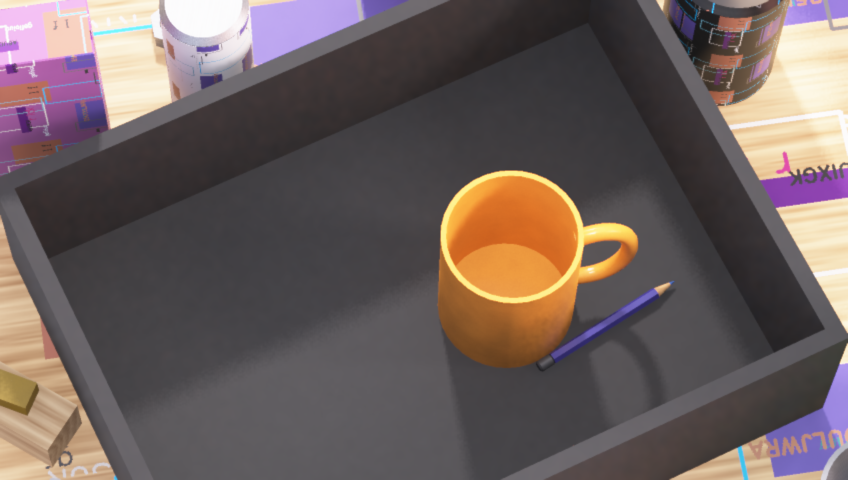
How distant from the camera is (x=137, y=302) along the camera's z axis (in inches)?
75.80

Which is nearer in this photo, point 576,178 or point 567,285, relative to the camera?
point 567,285

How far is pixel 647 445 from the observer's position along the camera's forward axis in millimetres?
1800

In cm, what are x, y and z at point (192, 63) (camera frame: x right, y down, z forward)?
(-13.7, -10.4, 187.4)

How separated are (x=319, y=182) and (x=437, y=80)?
0.098 meters

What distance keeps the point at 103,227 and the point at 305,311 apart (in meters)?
0.134

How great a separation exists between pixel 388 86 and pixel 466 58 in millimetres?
54

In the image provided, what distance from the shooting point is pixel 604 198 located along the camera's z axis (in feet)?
6.416

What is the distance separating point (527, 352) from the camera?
74.52 inches

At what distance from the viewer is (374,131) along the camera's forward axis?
1971 millimetres

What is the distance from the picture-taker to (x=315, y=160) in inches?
77.28

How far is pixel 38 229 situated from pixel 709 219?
405 mm

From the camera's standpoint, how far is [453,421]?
1899mm

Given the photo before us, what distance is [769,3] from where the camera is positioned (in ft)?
6.116

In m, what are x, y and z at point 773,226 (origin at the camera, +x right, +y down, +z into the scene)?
(0.201, -0.008, 1.823)
